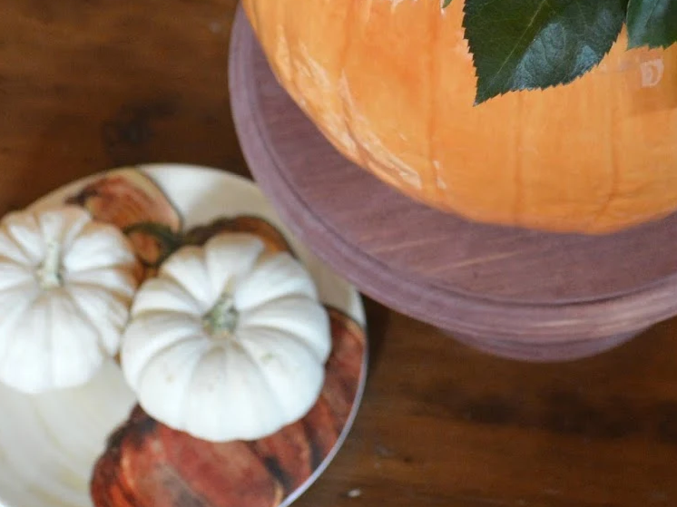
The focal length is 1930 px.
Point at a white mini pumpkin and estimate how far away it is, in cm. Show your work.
Position in the image: (228, 341)
Edges: (143, 407), (309, 276)
Apparent size = sqrt((309 - 143)^2 + (407 - 276)^2) = 211 px
True size ≈ 8.2 cm
Distance = focal length * true size / apparent size = 1930 * 8.2 / 211 = 75.0 cm
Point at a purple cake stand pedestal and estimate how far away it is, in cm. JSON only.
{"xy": [504, 258], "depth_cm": 72.3}
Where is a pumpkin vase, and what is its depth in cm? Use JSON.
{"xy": [512, 139], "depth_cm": 62.0}
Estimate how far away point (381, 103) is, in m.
0.631
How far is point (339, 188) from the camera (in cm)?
74.6
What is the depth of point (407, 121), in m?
0.629
